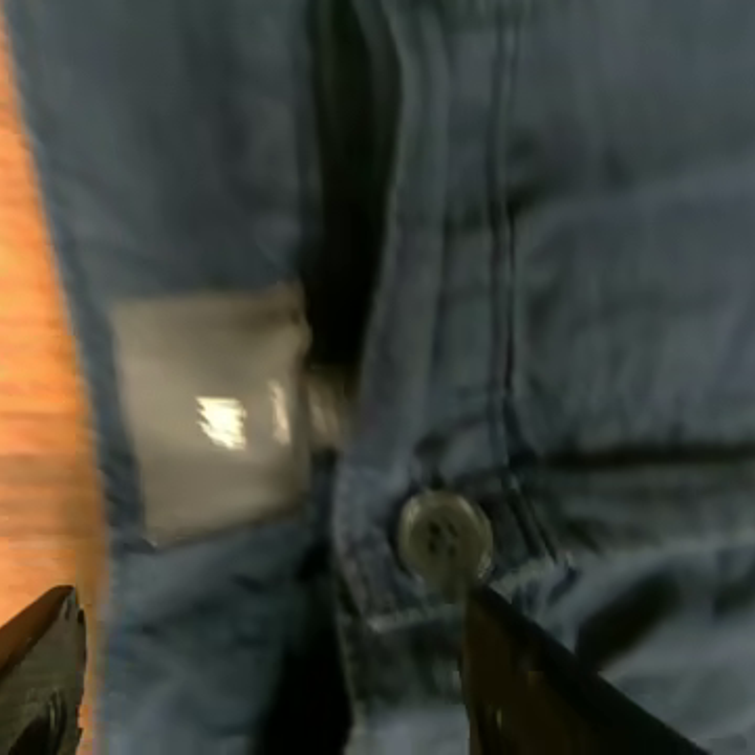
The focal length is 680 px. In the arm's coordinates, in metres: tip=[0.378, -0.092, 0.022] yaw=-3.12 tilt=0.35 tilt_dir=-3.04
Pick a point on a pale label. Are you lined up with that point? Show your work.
Pale label: at (210, 412)
Spot straight below the gripper: (217, 506)
Gap right in the image: about -0.001 m
Gap up in the image: about 0.018 m
Image right, in the arm's axes = (cos(yaw), sin(yaw)) = (cos(-3.12), sin(-3.12)) = (-1.000, -0.022)
Image up, in the arm's axes = (-sin(yaw), cos(yaw)) = (0.022, -1.000)
Move = gap right * image right + gap up * image up = -0.001 * (-1.000, -0.022) + 0.018 * (0.022, -1.000) = (0.001, -0.018) m
Goal = tip + move = (0.378, -0.092) + (0.001, -0.018) = (0.379, -0.110) m
Distance to move = sqrt(0.001^2 + (-0.018)^2) = 0.018 m
Lined up (within 0.02 m)? 0.018 < 0.02, so yes
